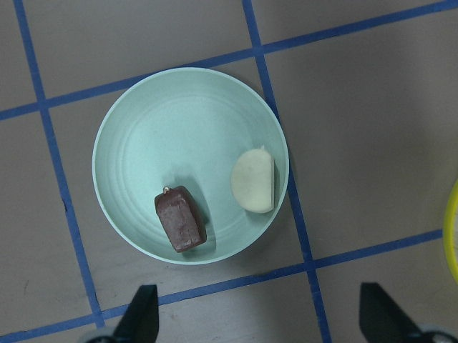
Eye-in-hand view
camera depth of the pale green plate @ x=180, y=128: 14.1 inches
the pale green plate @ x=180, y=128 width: 7.8 inches
